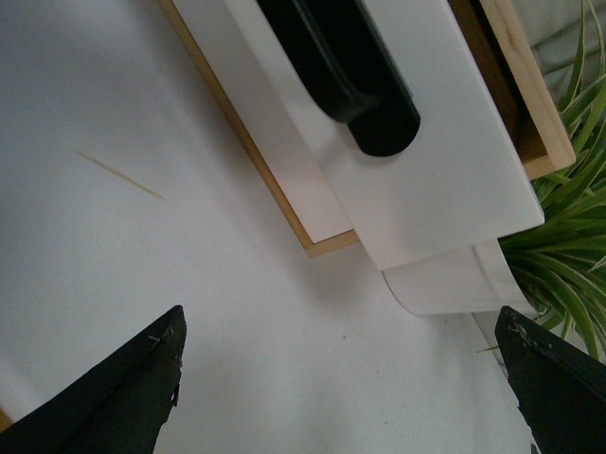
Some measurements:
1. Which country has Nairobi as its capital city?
Kenya
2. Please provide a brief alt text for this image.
A tilted view from a gripper shows white furniture-like pieces on a pale surface, with greenery at one side.
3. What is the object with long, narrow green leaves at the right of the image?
It is a leafy plant resembling a spider plant.
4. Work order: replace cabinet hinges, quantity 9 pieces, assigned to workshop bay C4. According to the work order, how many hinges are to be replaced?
9 pieces
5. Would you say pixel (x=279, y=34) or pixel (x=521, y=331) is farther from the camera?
pixel (x=279, y=34)
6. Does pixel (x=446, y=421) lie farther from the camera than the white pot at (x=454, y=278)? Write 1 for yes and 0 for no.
1
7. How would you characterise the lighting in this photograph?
Soft and rather dim
